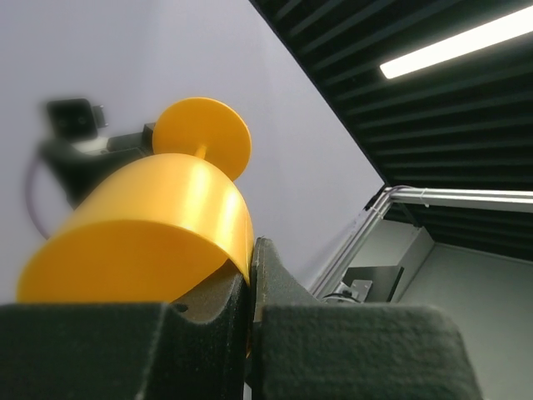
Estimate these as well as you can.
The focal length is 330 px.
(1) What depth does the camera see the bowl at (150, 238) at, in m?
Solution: 0.10
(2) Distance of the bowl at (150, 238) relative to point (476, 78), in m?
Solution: 2.51
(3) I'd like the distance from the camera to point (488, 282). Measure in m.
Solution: 2.88
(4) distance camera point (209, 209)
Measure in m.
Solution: 0.12
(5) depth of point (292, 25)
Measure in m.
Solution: 2.72
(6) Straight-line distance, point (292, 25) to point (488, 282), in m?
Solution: 2.82
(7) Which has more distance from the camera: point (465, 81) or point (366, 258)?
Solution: point (366, 258)
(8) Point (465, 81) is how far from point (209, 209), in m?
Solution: 2.52
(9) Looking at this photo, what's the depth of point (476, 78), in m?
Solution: 2.05
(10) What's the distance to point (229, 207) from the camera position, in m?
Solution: 0.13
